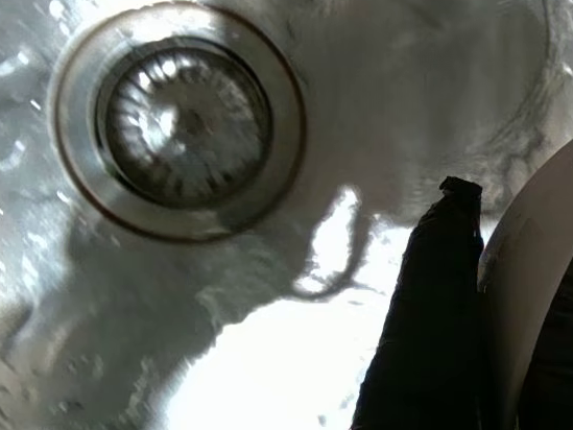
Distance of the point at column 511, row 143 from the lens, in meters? Close to 0.369 meters.
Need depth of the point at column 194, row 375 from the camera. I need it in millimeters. Approximately 375 millimeters.
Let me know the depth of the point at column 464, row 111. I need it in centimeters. That's 36.5 centimeters.
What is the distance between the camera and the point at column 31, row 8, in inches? I'd estimate 13.5 inches.
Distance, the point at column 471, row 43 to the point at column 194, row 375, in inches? They're about 9.1 inches apart.
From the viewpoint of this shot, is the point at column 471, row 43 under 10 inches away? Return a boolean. False
